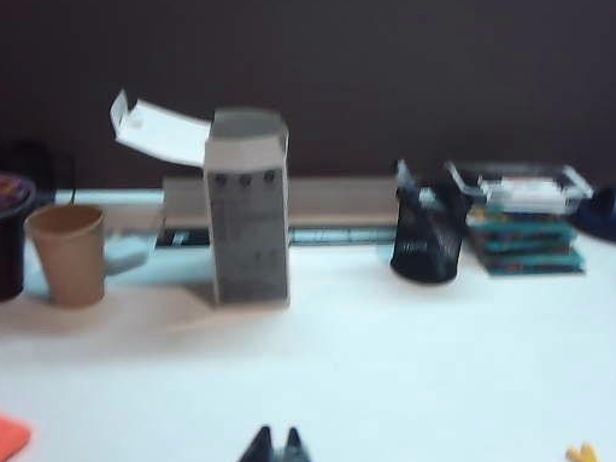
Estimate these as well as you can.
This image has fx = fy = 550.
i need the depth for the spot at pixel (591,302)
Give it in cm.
62 cm
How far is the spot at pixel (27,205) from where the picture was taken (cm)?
56 cm
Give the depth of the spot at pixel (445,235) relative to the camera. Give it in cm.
63 cm
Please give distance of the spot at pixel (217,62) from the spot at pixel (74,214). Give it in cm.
27 cm
